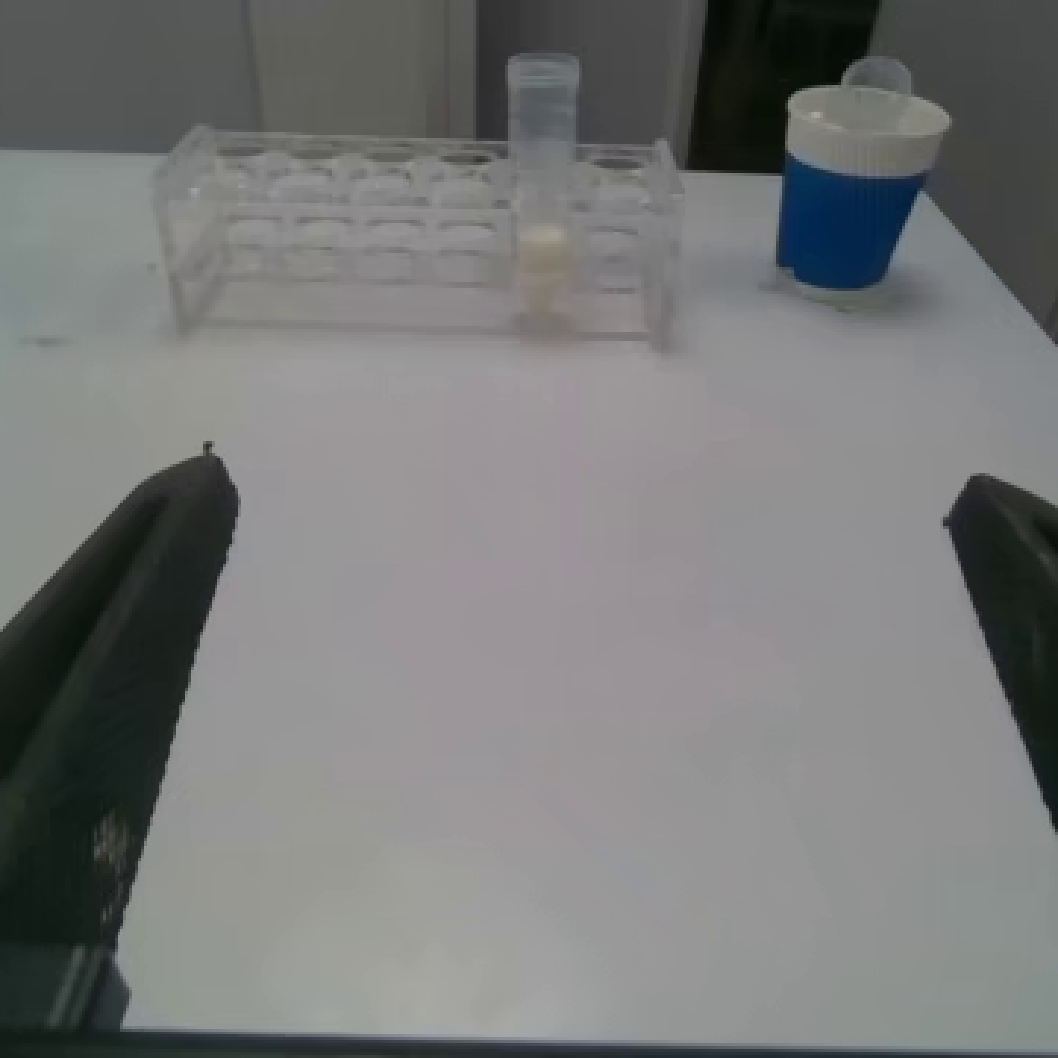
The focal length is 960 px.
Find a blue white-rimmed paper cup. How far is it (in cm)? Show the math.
Location: (862, 130)
Opposite edges: (854, 291), (871, 89)
Span in pixels = √((871 - 854)² + (291 - 89)²) = 203 px
Real span ≈ 9.6 cm
Distance from the camera = focal length × real span / span in pixels = 960 × 9.6 / 203 = 45.4 cm
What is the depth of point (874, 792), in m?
0.269
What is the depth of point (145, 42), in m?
1.254
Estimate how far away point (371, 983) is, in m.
0.225
